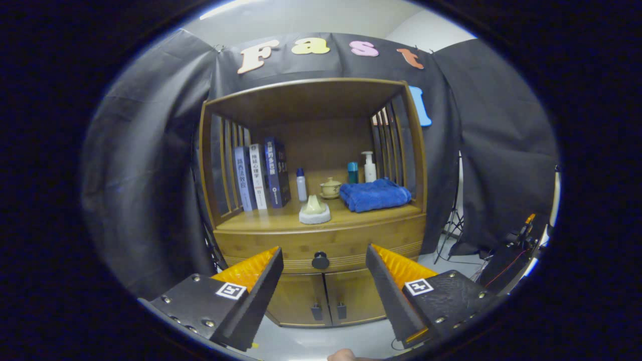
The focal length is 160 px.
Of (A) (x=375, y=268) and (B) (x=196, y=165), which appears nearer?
(A) (x=375, y=268)

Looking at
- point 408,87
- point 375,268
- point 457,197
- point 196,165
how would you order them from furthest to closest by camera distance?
1. point 457,197
2. point 196,165
3. point 408,87
4. point 375,268

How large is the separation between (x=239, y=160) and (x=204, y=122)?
206 millimetres

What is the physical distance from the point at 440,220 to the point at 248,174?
119.2cm

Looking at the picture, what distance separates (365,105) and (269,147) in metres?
0.375

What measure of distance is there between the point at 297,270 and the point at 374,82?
0.577 m

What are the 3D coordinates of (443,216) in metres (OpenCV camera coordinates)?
(0.826, 0.235, 0.922)

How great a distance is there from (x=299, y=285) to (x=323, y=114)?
66.1 centimetres

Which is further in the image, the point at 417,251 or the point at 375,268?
the point at 417,251

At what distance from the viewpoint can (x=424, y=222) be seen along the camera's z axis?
34.8 cm

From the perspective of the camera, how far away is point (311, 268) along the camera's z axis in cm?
34.3

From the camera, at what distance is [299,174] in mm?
601

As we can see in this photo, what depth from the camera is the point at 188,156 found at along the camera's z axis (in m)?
0.601

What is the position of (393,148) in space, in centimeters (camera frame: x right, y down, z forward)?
(22.1, -14.2, 48.5)

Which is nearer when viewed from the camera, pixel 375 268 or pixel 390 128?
pixel 375 268

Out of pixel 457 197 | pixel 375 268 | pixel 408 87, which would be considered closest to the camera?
pixel 375 268

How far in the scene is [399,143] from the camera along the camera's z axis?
1.438 ft

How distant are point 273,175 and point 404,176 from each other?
1.349 feet

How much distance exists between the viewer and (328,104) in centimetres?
48.0

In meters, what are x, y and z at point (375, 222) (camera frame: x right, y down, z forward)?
(0.113, 0.092, 0.350)

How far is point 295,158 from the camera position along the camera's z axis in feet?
2.231

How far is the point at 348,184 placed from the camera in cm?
53.5

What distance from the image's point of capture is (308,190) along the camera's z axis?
2.286ft
